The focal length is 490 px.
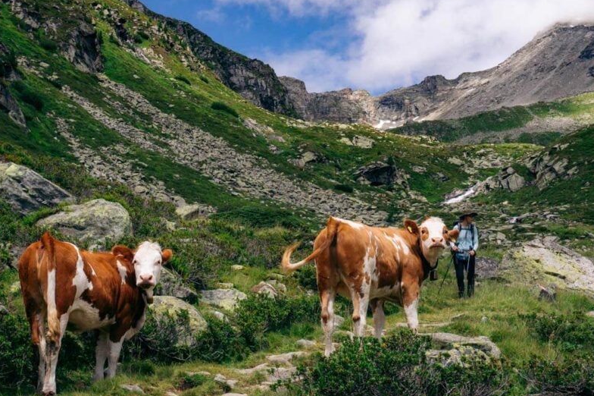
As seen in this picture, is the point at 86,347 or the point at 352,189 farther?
the point at 352,189

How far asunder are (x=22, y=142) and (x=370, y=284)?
102 feet

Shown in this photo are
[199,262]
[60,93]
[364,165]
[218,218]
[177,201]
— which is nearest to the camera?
[199,262]

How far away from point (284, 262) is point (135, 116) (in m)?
51.4

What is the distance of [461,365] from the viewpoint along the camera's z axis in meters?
6.06

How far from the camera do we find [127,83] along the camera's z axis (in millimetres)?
66729

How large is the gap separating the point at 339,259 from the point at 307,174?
170ft

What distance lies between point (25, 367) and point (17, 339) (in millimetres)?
412

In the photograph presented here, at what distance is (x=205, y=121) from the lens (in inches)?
2456

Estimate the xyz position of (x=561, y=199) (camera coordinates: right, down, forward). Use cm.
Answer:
(2635, 13, 4893)

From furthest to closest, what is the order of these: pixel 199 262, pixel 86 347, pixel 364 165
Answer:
1. pixel 364 165
2. pixel 199 262
3. pixel 86 347

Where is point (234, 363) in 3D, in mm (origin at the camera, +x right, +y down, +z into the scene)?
(-1176, 3122, 9236)

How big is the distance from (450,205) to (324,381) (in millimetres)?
57541

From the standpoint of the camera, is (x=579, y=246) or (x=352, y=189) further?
(x=352, y=189)

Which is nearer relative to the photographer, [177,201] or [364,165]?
[177,201]

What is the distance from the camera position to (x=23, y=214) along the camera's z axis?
15.0 m

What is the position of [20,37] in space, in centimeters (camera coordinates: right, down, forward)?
(-3156, -1828, 5780)

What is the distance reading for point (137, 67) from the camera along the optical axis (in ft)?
248

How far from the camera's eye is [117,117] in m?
51.9

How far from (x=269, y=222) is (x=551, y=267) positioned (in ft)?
53.2

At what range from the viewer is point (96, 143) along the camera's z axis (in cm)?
4233

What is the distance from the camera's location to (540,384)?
6.14 metres

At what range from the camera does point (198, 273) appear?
13171mm
